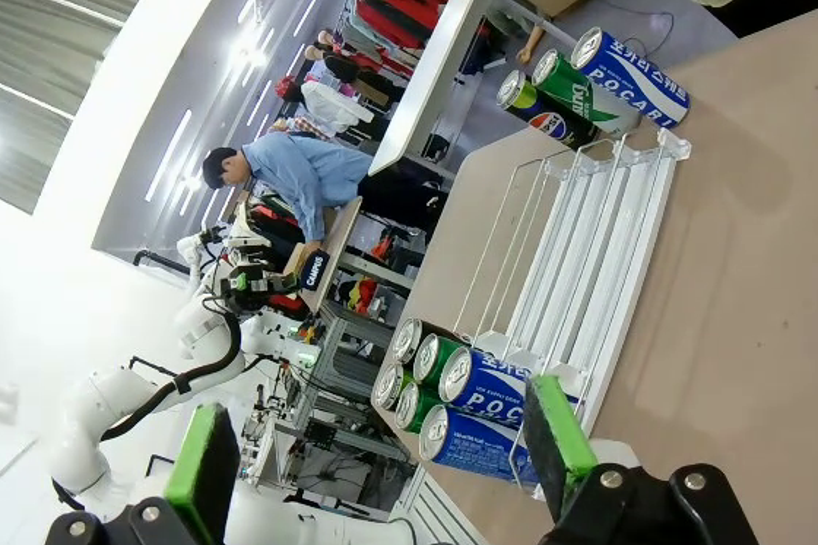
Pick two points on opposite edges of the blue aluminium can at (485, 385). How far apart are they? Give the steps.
Actual span ≈ 5.2 cm
Endpoints: (476, 414), (494, 358)
Apparent span = √((494 − 476)² + (414 − 358)²) = 59 px
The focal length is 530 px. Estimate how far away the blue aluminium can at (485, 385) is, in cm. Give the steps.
Depth = focal length × actual span / apparent span = 530 × 5.2 / 59 = 46.7 cm
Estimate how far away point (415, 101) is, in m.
2.199
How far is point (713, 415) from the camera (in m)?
0.348
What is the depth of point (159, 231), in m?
4.924
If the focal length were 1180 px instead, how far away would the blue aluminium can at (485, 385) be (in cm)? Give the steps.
Depth = focal length × actual span / apparent span = 1180 × 5.2 / 59 = 104.0 cm
